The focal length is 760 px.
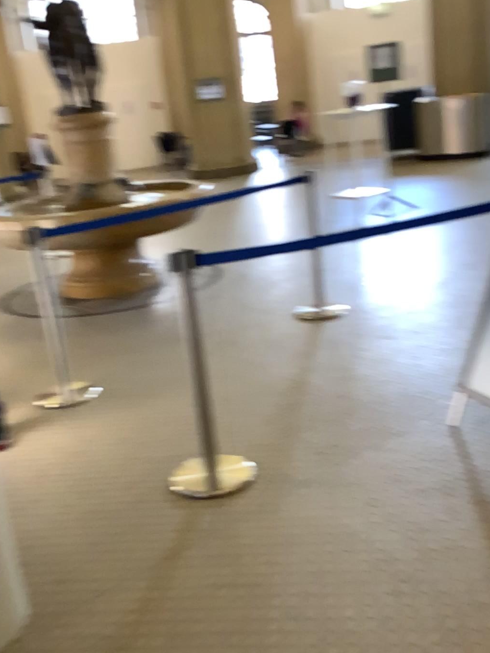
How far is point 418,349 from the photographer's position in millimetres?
4341

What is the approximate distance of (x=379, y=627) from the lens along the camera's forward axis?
218 cm

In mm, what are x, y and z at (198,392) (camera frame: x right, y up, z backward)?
(-175, -253, -2878)

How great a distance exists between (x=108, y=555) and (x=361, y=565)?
0.88 m

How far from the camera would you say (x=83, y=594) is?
96.6 inches

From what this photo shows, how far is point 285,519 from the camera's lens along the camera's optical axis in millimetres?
2779

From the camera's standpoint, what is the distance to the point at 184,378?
4366 millimetres

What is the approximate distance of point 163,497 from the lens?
302 centimetres

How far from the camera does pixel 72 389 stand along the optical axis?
4265mm

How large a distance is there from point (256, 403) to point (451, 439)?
100 cm

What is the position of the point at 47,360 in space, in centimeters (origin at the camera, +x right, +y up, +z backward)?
(-127, -22, -484)

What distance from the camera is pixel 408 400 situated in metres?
3.70

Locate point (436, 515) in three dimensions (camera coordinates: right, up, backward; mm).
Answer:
(675, -667, -2697)

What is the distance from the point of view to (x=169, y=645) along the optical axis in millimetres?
2181
